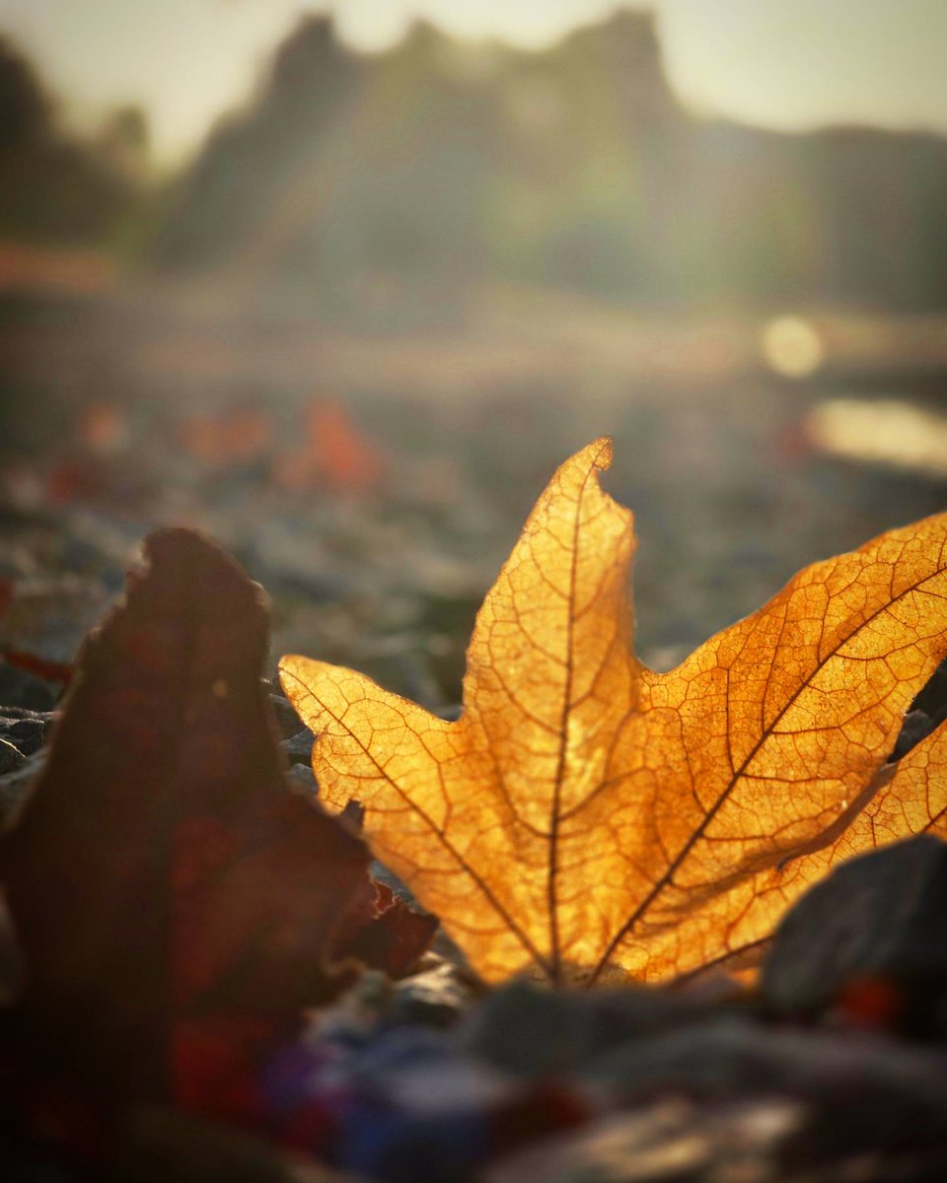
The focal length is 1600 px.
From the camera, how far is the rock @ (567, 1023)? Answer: 230 mm.
